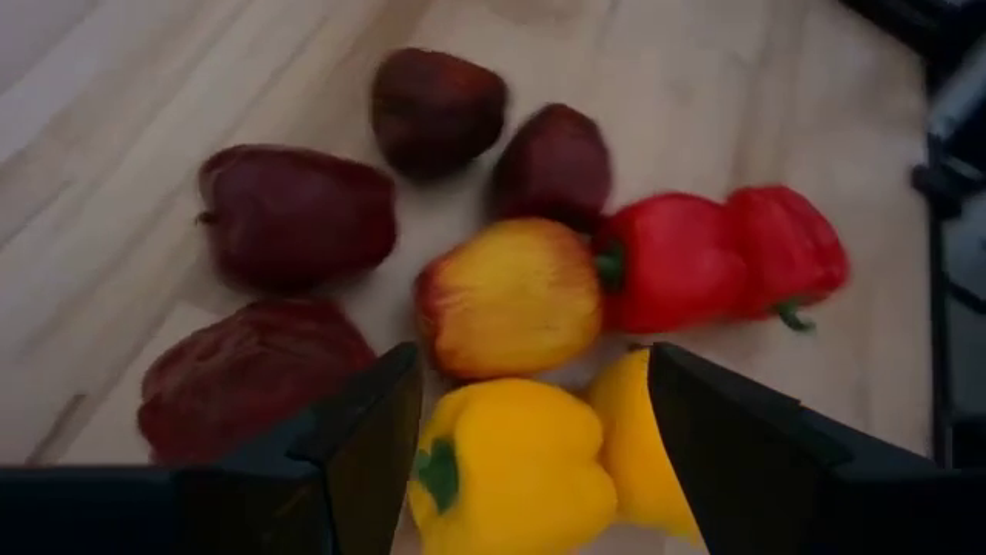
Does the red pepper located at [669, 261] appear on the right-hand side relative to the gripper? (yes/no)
Yes
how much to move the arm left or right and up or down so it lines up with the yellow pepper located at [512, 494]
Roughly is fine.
Left 0 cm and down 8 cm
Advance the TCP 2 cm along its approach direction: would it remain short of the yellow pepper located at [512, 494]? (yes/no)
Yes
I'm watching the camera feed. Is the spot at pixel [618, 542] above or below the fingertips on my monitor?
Below
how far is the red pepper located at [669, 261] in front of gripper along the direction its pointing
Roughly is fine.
Around 13 cm
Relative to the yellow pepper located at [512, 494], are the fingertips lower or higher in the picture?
Higher
